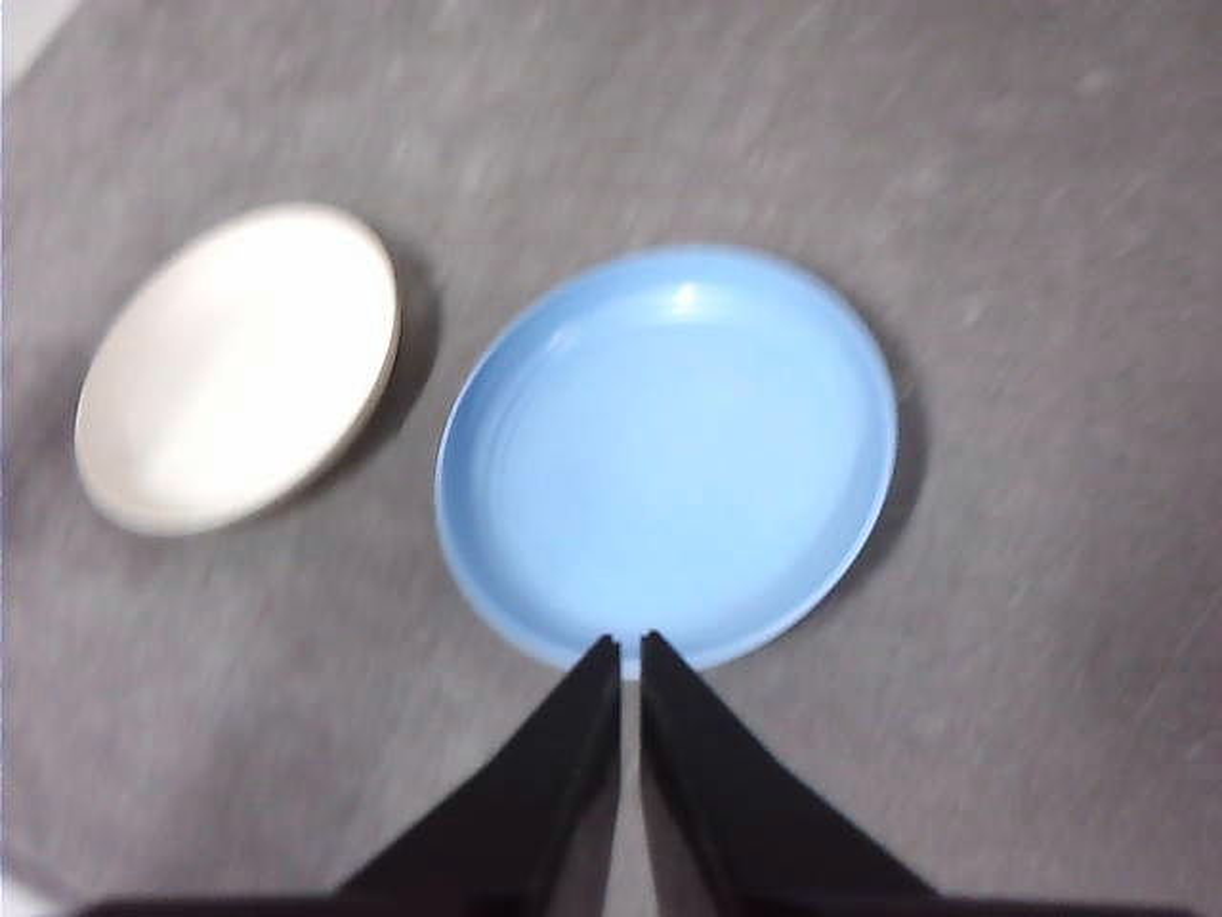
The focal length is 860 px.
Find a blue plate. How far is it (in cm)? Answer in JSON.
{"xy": [667, 451], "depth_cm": 38.3}
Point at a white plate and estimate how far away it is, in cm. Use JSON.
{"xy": [239, 362], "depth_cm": 48.9}
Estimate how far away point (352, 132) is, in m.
0.558
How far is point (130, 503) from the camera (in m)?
0.445
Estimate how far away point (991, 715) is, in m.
0.302
